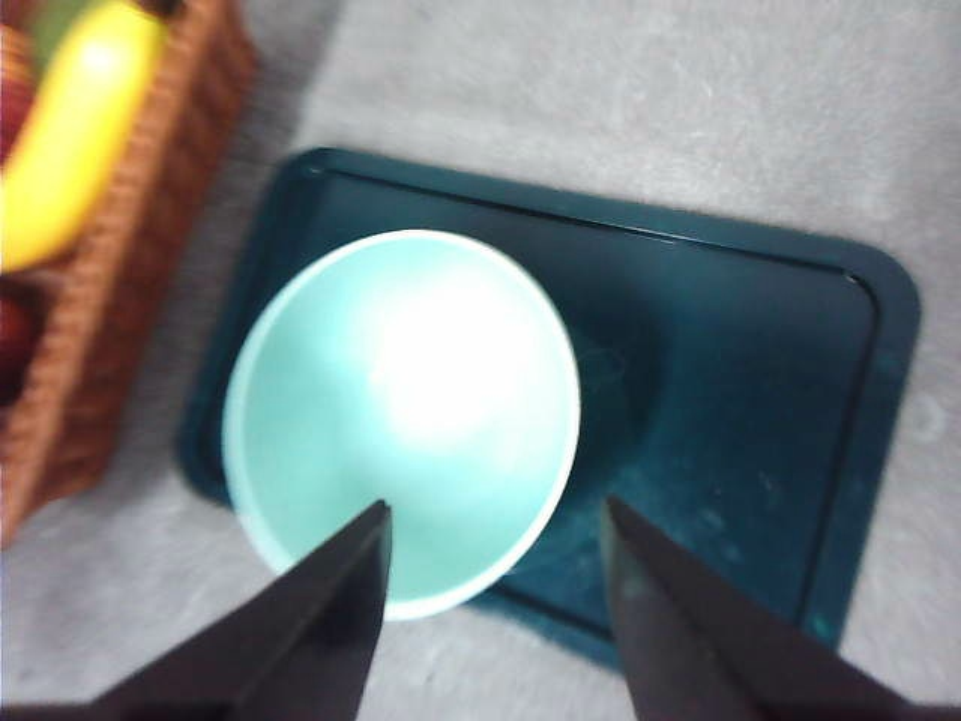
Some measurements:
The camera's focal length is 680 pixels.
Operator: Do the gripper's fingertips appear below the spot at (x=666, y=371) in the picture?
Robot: yes
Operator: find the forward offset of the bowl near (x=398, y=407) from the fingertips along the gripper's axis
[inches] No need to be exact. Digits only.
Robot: 6
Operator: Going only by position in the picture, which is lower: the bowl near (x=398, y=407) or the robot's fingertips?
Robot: the robot's fingertips
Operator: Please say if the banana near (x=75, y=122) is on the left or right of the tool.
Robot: left
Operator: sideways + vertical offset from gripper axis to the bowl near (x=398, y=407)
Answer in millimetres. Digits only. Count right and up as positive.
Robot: [-38, -44]
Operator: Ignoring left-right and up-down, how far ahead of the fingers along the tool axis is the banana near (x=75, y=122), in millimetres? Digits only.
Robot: 190
